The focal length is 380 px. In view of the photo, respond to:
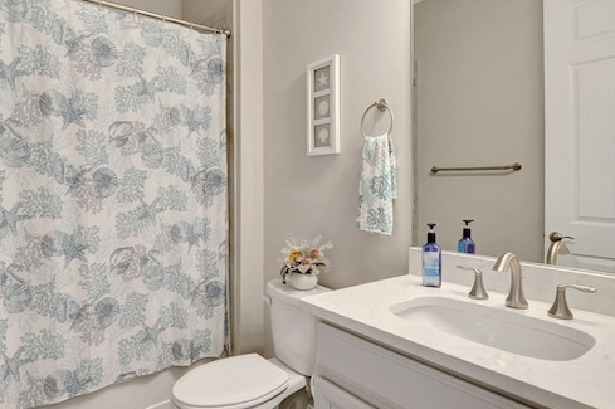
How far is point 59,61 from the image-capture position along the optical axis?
1.56m

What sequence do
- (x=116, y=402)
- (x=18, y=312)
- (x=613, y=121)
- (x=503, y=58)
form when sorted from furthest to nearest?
1. (x=116, y=402)
2. (x=18, y=312)
3. (x=503, y=58)
4. (x=613, y=121)

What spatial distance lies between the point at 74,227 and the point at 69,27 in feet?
3.00

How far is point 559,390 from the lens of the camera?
0.66 metres

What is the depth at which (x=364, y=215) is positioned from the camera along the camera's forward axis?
1.49m

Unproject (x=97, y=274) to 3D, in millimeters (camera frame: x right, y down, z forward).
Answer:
(-990, 331, 1695)

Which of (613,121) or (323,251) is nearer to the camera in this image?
(613,121)

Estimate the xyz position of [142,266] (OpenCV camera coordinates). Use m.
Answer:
(-0.83, 0.31, 1.83)

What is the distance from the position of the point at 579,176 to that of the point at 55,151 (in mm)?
1915

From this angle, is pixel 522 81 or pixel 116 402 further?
pixel 116 402

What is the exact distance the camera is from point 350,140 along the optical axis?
5.38 feet

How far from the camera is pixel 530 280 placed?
1159 millimetres

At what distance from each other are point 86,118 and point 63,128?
11cm

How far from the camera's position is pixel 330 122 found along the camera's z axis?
66.6 inches

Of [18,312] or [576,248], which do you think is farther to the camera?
[18,312]

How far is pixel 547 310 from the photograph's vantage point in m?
1.07

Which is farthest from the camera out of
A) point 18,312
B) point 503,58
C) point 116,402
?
point 116,402

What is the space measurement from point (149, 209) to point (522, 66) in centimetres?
165

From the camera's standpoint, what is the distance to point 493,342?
1.07 meters

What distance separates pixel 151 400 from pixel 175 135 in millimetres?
1385

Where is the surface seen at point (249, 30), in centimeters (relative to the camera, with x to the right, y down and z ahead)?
(-33, -98, 206)

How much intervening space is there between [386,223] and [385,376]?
25.1 inches

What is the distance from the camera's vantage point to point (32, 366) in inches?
61.2
